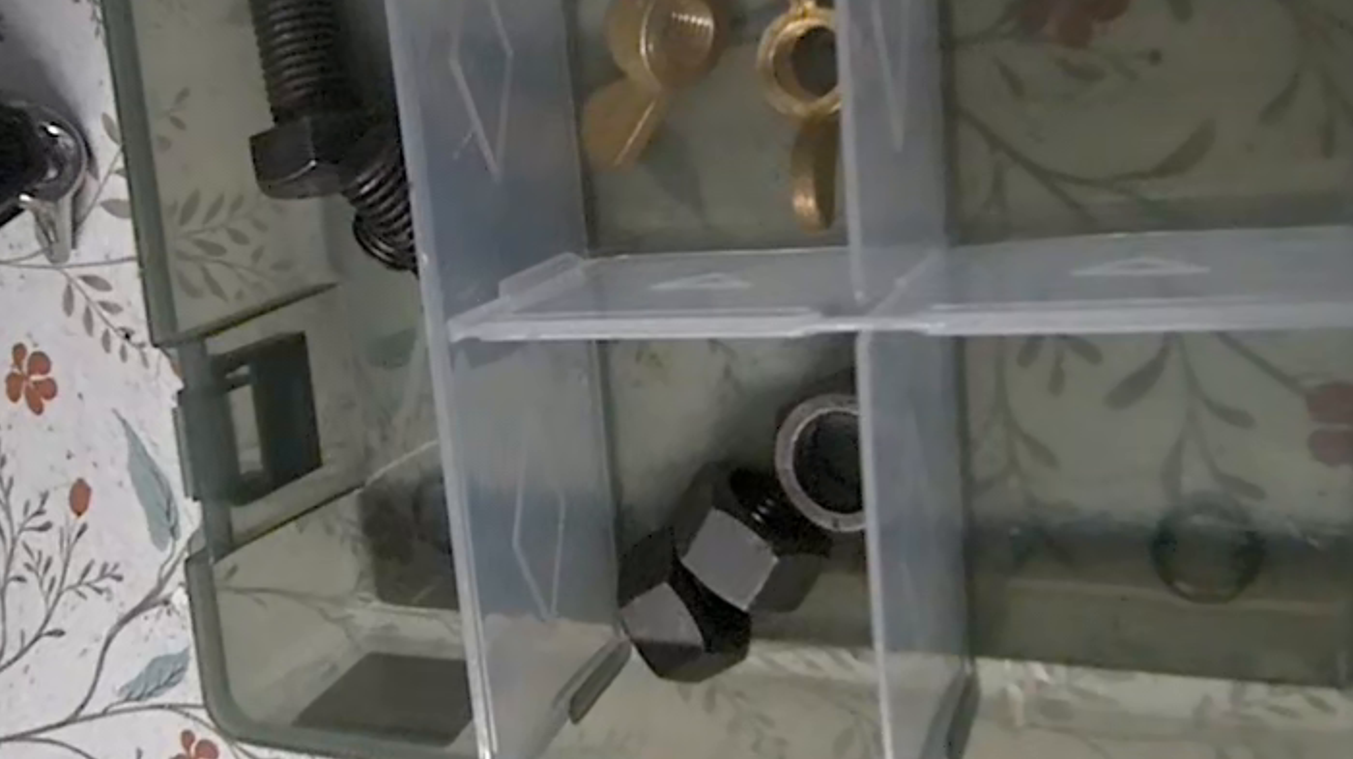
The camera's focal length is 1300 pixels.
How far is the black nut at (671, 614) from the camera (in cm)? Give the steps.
True span ≈ 2.4 cm
Edge pixels: (622, 561), (722, 669)
Apparent span = √((722 - 622)² + (669 - 561)²) = 147 px
Distance = focal length × true span / apparent span = 1300 × 2.4 / 147 = 21.2 cm
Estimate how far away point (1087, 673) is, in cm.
21.9
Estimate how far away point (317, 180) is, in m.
0.244
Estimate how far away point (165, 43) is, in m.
0.228
